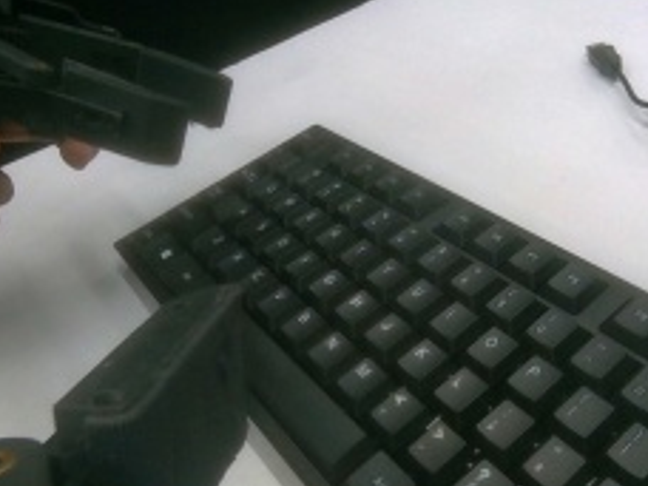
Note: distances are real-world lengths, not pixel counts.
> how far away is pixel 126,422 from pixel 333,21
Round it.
roughly 0.51 m
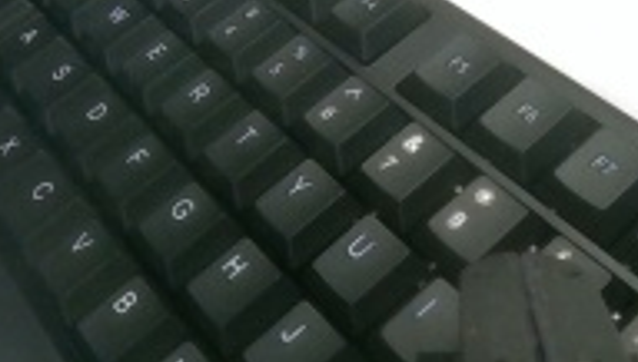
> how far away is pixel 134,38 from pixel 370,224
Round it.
roughly 0.08 m
